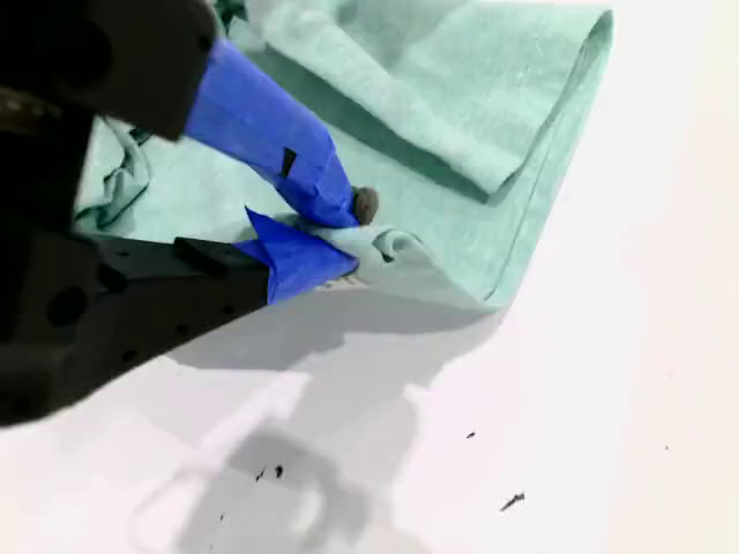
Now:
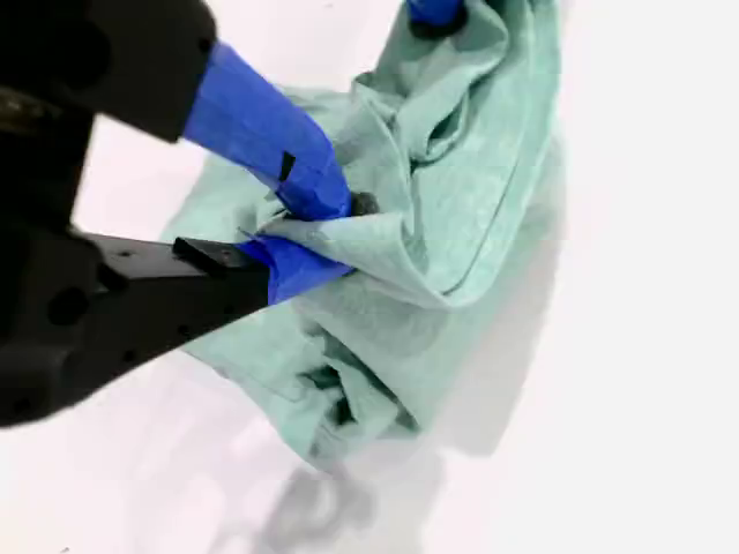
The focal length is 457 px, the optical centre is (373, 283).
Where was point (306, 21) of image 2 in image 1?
out of view
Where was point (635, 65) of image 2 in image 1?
out of view
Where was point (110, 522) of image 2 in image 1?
out of view
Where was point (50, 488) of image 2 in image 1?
out of view
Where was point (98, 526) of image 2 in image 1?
out of view
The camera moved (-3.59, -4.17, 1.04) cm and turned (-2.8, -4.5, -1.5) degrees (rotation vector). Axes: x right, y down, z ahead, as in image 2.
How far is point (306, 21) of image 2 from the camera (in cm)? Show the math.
Same point in image 1: out of view, so can't triangulate
Estimated depth ≈ 19.5 cm
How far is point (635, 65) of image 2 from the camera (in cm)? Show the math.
Same point in image 1: out of view, so can't triangulate
Estimated depth ≈ 11.9 cm
